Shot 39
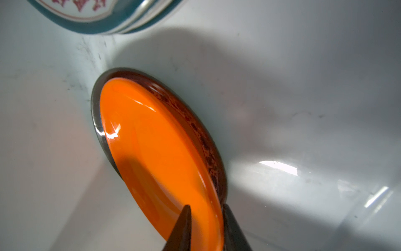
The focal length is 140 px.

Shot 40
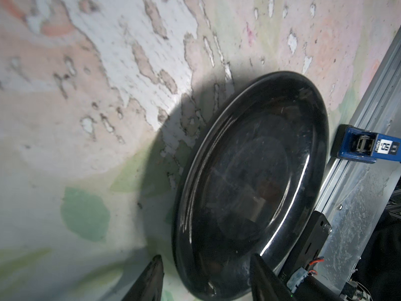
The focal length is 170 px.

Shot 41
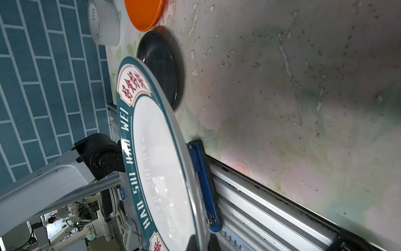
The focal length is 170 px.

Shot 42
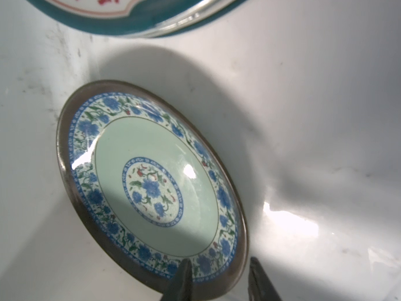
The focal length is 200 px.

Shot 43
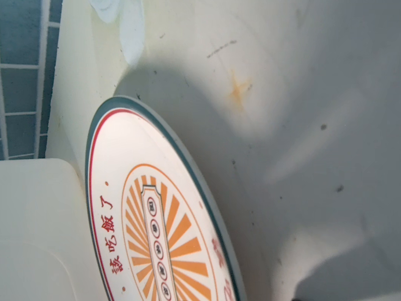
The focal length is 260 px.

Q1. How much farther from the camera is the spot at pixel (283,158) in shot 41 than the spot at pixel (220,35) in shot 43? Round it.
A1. 4 in.

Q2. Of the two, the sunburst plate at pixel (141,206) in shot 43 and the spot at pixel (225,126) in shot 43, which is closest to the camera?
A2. The spot at pixel (225,126) in shot 43.

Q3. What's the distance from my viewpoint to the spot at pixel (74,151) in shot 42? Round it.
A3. 6 in.

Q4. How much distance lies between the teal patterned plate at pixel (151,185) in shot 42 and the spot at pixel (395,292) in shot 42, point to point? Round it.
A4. 6 in.

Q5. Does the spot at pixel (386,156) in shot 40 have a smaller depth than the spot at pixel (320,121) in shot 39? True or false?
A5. False.

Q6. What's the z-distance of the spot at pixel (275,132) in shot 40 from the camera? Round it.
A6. 4 in.

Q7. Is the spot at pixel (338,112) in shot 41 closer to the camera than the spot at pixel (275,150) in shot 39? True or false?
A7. False.

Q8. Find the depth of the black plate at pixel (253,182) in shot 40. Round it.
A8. 5 in.

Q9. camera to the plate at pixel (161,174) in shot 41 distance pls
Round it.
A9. 6 in.

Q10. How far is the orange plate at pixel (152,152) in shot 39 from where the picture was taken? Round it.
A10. 5 in.

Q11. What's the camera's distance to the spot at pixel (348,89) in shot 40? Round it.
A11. 7 in.

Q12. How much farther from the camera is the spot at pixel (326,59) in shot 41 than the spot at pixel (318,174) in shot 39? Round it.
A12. 3 in.

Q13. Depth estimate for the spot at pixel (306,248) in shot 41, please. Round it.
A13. 8 in.

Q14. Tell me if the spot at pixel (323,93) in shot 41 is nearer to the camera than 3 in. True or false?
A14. False.

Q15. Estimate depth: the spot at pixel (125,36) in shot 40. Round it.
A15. 3 in.

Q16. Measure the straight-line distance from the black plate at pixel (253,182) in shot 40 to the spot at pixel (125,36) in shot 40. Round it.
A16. 4 in.

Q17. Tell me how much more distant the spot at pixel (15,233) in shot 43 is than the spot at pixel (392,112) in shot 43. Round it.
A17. 8 in.

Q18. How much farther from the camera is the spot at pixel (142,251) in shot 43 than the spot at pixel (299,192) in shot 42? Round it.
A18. 3 in.

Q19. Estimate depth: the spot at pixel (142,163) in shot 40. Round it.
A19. 3 in.

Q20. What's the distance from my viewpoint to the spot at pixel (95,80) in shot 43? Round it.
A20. 9 in.

